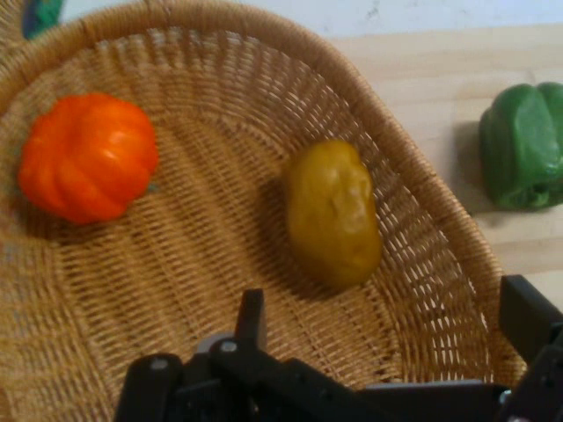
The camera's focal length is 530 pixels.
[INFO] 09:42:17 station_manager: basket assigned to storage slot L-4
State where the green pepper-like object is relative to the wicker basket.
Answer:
Next to the basket, outside it.
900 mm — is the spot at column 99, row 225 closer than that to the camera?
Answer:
yep
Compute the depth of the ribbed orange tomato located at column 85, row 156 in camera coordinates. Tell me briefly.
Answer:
307 mm from the camera.
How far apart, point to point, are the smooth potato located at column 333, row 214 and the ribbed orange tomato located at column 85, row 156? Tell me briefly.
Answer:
Straight line: 147 mm.
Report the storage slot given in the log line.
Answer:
The basket is assigned to storage slot L-4.
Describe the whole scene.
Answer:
A woven wicker basket holds a ribbed orange object and a brownish-yellow, potato-like object. A green object resembling a bell pepper sits outside the basket on a light wooden surface. Black gripper parts are visible along the bottom of the view.
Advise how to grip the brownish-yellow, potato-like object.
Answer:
Grip gently across its narrower sides.
